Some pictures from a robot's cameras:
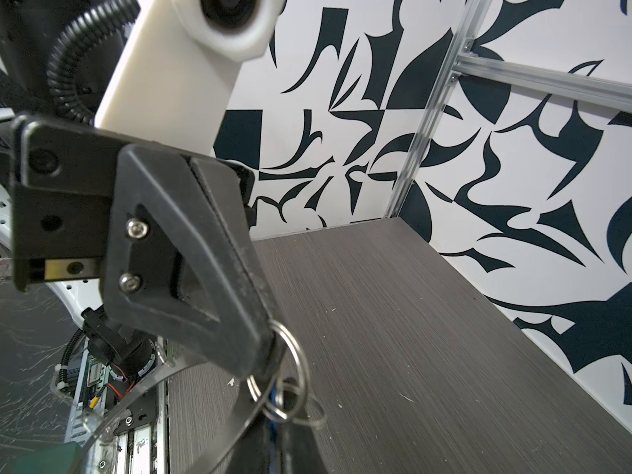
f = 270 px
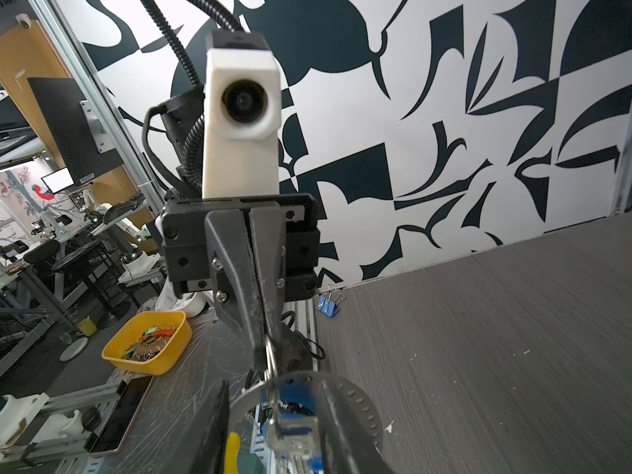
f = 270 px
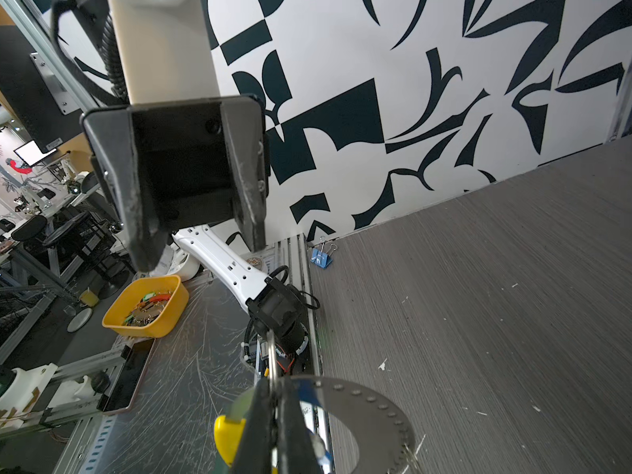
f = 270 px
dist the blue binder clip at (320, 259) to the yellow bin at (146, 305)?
A string stretched from the blue binder clip at (320, 259) to the yellow bin at (146, 305) would measure 21.0 in.
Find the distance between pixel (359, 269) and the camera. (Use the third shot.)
Measured from the camera, pixel (359, 269) is 24.0 in away.
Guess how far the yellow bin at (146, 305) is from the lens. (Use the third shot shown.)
The distance from the camera to the yellow bin at (146, 305) is 28.4 in.
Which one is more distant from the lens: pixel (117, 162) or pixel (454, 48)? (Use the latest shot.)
Of pixel (117, 162) and pixel (454, 48), the more remote from the camera is pixel (454, 48).
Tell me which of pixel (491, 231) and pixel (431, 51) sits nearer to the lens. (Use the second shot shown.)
Between pixel (491, 231) and pixel (431, 51), the lens is nearest to pixel (431, 51).
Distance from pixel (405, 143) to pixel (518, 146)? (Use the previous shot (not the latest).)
The 3D distance between pixel (518, 146) and pixel (405, 143) comes to 9.5 in.
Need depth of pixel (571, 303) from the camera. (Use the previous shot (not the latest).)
The z-distance from the camera to pixel (571, 303) is 20.9 in.
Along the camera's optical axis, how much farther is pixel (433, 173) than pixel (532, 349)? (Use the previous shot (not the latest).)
The distance from the camera to pixel (433, 173) exceeds that to pixel (532, 349) by 7.4 in.
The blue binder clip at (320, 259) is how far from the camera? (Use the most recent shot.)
The blue binder clip at (320, 259) appears at a camera distance of 25.7 in.
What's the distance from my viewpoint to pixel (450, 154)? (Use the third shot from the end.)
The z-distance from the camera to pixel (450, 154) is 30.5 in.
